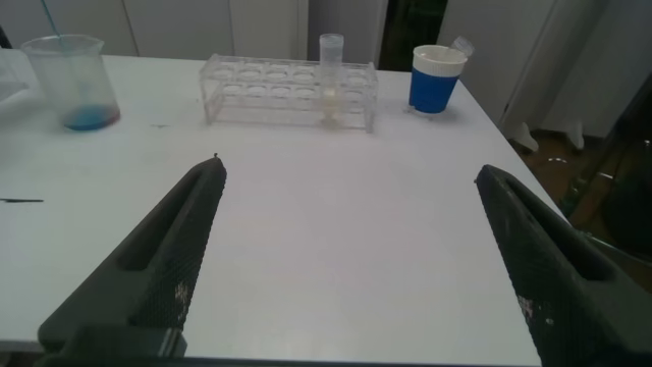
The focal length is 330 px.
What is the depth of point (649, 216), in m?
1.204
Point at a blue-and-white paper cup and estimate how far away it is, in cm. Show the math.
Location: (440, 60)
Edge pixels: (434, 112), (441, 46)
Size in pixels = √((441 − 434)² + (112 − 46)²) = 66 px
Real size ≈ 10.0 cm
Distance = focal length × real size ÷ size in pixels = 330 × 10.0 ÷ 66 = 50.0 cm
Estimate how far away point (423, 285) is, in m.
0.288
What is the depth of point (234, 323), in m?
0.256
